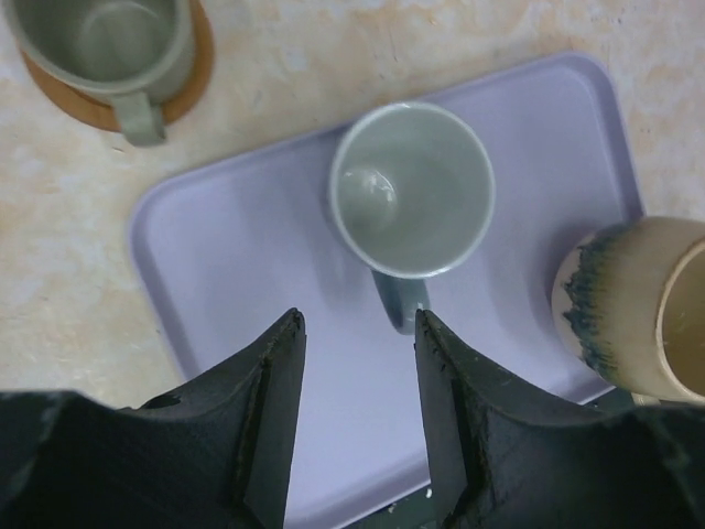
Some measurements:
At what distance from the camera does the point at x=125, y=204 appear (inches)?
8.9
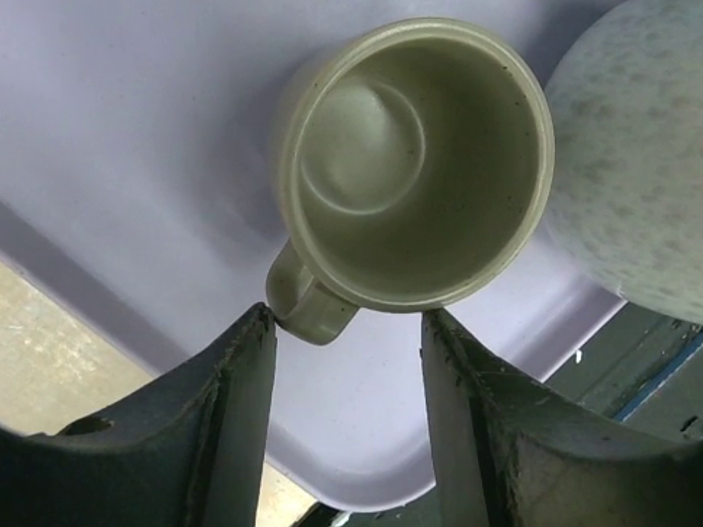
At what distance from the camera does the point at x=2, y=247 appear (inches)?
5.8
